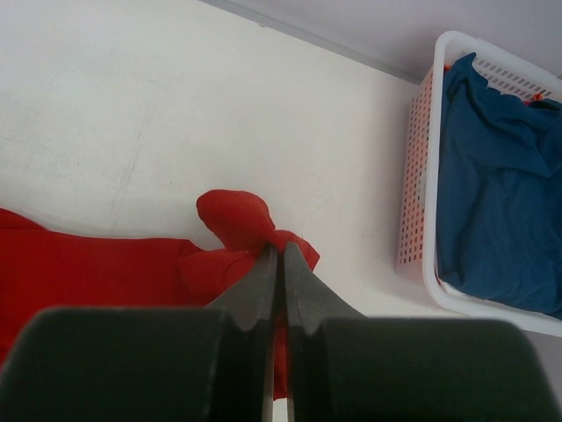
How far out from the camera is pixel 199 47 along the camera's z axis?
445 millimetres

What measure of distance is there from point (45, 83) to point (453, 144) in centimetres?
46.7

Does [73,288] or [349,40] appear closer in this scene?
[73,288]

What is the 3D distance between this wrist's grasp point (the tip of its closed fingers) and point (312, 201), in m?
0.29

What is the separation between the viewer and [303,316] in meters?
0.07

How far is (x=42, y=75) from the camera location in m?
0.38

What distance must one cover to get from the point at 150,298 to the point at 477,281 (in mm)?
332

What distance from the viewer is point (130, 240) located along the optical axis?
35.9cm

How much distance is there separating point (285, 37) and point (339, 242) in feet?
0.99

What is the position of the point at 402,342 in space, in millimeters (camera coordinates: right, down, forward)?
(11, 12, 32)

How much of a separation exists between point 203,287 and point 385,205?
269 mm

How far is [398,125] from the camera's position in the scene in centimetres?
50.9

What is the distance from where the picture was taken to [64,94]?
38.1 centimetres

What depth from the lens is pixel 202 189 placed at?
1.315 feet

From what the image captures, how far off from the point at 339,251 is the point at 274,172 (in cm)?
12.9

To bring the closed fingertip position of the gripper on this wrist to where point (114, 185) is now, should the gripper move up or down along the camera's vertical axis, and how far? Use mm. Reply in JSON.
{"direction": "up", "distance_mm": 51}

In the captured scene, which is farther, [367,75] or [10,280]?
[367,75]

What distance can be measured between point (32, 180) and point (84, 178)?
48 mm

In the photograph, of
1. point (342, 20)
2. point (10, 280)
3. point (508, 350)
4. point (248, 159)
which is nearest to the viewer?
point (508, 350)

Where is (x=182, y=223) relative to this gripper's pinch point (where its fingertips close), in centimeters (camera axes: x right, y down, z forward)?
(-11.1, -0.8, 23.6)

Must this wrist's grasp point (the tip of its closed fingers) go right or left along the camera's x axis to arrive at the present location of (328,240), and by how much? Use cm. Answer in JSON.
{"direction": "right", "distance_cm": 6.0}

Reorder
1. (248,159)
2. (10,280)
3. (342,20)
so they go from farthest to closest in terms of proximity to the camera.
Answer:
(342,20) > (248,159) > (10,280)

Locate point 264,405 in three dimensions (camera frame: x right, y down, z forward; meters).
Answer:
(-0.004, 0.043, 0.076)

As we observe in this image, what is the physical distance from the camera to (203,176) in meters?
0.41

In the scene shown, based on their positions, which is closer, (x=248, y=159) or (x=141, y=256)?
(x=141, y=256)

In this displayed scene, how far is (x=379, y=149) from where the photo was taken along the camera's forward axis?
19.25 inches

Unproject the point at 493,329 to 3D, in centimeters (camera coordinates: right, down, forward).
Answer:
(2.1, 1.1, 3.3)
